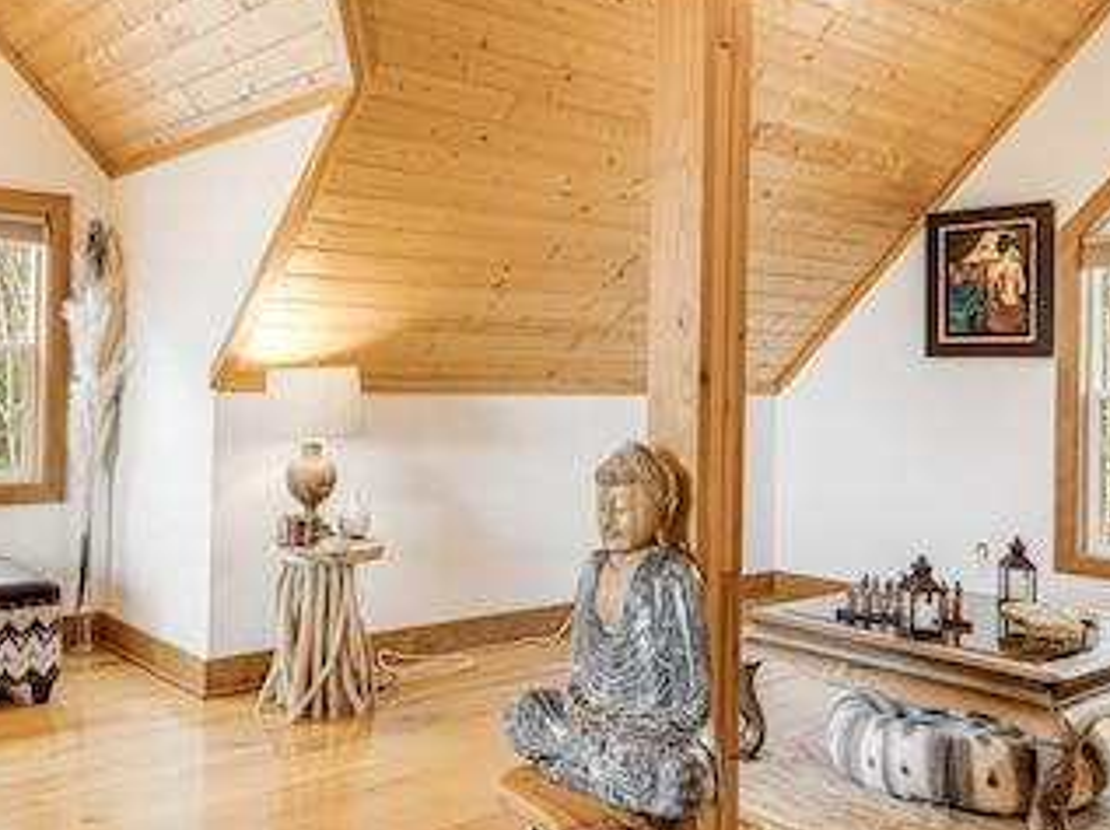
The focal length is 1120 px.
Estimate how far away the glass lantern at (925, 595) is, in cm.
352.5
